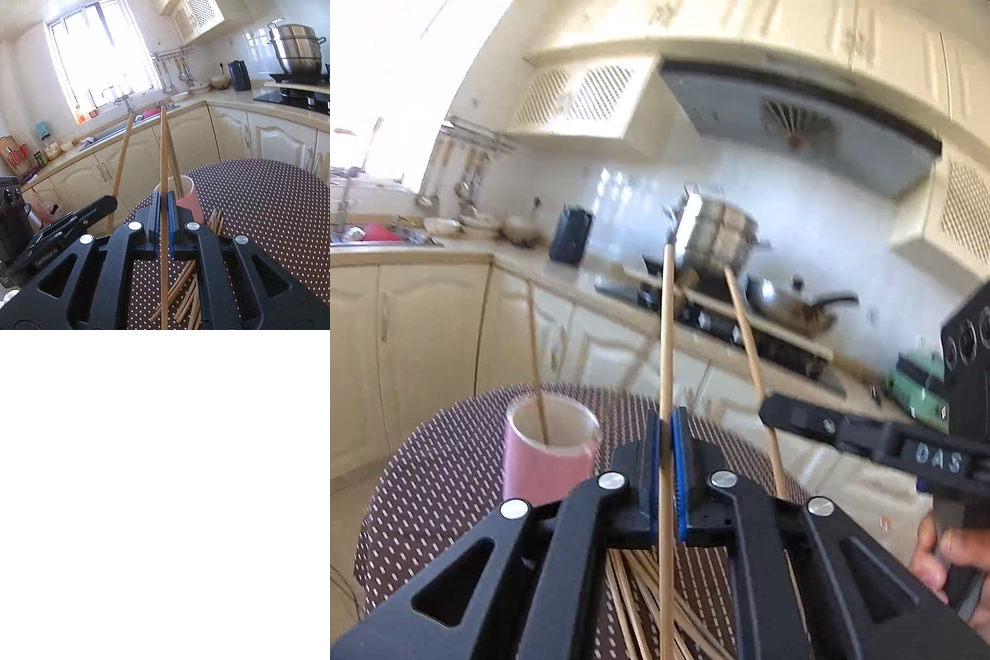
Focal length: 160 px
### What is the Euclidean distance between the black kettle at (x=239, y=72) and the surface at (x=249, y=247)? Round it.
My estimate is 46 inches.

### What is the Euclidean distance between the surface at (x=109, y=177) and the surface at (x=151, y=56)? Round it.
My estimate is 48 inches.

### What is the Euclidean distance between the surface at (x=67, y=203) and the surface at (x=178, y=95)? Round it.
My estimate is 52 inches.

### What is the Euclidean distance between the surface at (x=143, y=119) and the surface at (x=126, y=226)? Round it.
My estimate is 45 inches.

